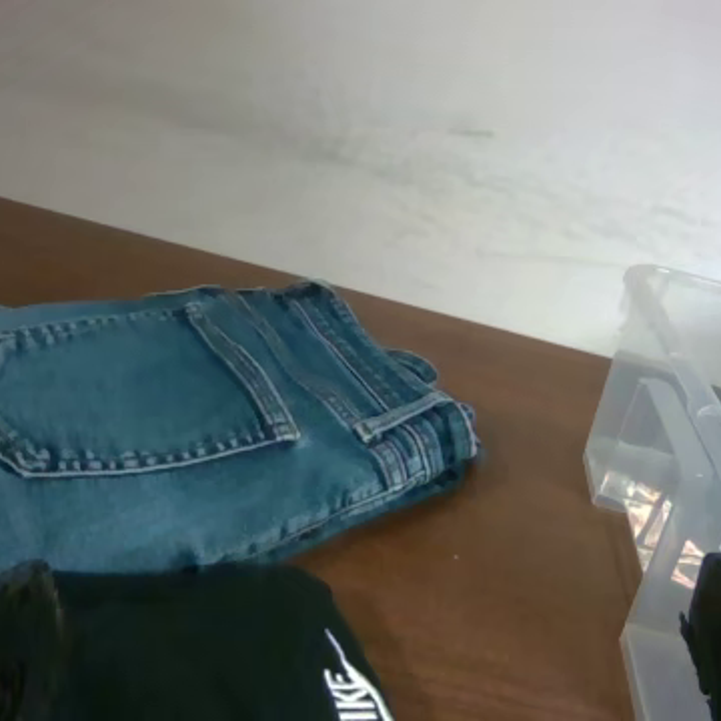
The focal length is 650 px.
Query: Estimate the white logo's position minus the fingertip point, component-wise along the camera axes x right, y down, z forward, in centimetres.
Result: (-0.9, 8.6, 14.6)
